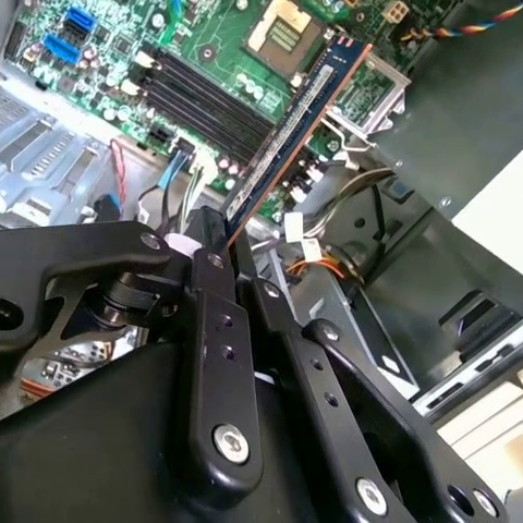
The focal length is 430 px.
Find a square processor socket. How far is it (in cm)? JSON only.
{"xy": [283, 37], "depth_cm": 29.4}
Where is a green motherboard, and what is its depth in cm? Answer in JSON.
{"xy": [254, 48], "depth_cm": 29.6}
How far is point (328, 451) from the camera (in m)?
0.070
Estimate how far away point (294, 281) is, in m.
0.375
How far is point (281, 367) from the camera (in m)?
0.094
